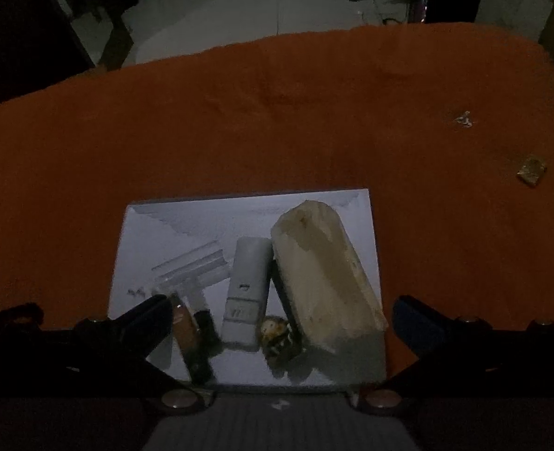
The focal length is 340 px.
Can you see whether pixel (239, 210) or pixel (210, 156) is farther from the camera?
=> Pixel (210, 156).
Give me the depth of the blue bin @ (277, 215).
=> I don't see a blue bin.
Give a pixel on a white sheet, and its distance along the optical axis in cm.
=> (173, 238), 47.8 cm
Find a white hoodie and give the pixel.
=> I don't see the white hoodie anywhere in the frame.
